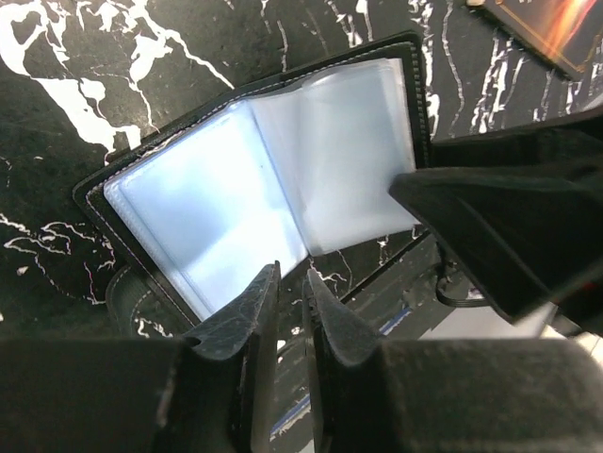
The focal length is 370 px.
Compute the depth of the surface at (330, 304) in camera coordinates. Tell me briefly.
Answer: I'd estimate 10.4cm.
Compute the depth difference, the surface at (107, 126) minus the surface at (82, 353). Tell me briefly.
Answer: It's 10.6cm deeper.
For this image, determine the depth of the surface at (47, 58). Tell me briefly.
Answer: The depth is 12.1cm.
So how far away from us is the surface at (488, 248) in this picture? Tell me briefly.
Answer: The depth is 15.4cm.
